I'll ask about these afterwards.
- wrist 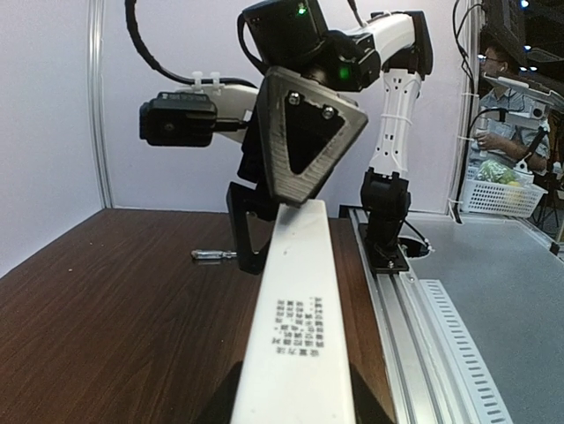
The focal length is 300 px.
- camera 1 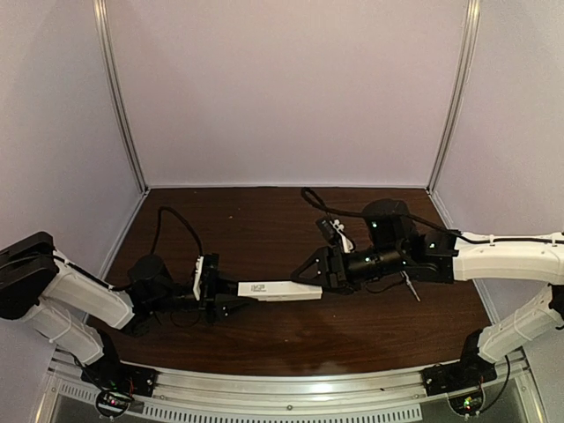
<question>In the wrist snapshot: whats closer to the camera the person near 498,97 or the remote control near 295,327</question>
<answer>remote control</answer>
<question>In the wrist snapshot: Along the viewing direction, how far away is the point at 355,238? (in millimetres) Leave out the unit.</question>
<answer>618</answer>
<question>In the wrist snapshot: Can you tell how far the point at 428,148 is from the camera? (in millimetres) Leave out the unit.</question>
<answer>688</answer>
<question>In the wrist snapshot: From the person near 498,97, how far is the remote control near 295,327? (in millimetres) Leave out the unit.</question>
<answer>809</answer>
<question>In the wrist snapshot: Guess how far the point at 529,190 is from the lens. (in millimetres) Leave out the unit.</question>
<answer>697</answer>
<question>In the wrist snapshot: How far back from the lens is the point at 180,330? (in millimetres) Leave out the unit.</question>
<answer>348</answer>
